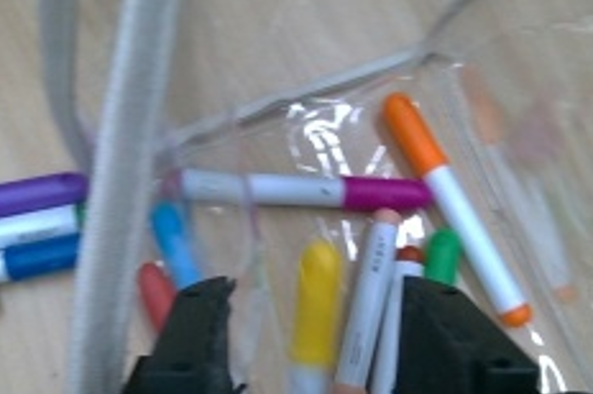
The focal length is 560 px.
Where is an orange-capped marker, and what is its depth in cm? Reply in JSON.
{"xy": [410, 129], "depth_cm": 28.5}
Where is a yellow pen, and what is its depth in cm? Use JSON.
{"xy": [323, 262], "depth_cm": 27.6}
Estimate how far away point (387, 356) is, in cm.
26.2
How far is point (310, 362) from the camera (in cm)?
26.7
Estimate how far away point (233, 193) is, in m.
0.283
